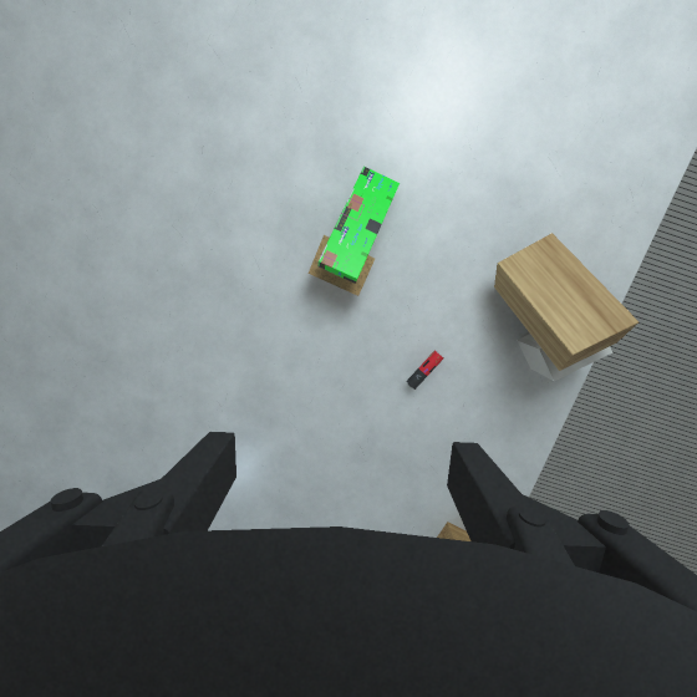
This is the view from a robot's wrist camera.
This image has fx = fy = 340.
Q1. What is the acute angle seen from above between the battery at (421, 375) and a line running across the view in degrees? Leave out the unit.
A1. 50

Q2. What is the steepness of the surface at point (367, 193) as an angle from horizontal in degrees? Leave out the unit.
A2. 24

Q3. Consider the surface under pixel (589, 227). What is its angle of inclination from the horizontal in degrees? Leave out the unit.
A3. 0

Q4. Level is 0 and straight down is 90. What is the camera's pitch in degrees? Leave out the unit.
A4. 78

